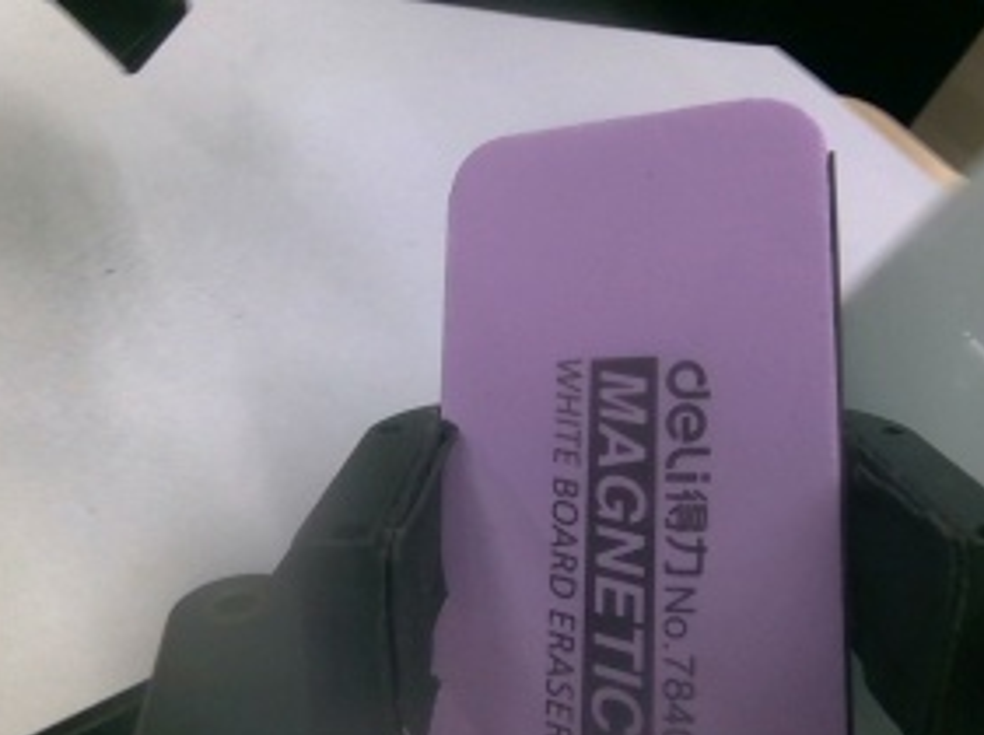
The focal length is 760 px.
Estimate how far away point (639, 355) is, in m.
0.082
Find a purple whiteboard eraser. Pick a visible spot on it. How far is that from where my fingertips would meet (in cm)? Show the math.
Where the fingertips would meet: at (622, 463), depth ~ 11.2 cm
Purple whiteboard eraser: at (639, 722), depth ~ 7.5 cm
Ahead = object depth - fingertip depth = 7.5 - 11.2 = -3.7 cm
Right of the fingertips ~ -0.1 cm
Down from the fingertips ~ 2.4 cm
Distance = sqrt(ahead**2 + right**2 + down**2) = sqrt((-3.7)**2 + (-0.1)**2 + 2.4**2) = 4.4 cm
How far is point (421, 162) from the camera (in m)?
0.247
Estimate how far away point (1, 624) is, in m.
0.119
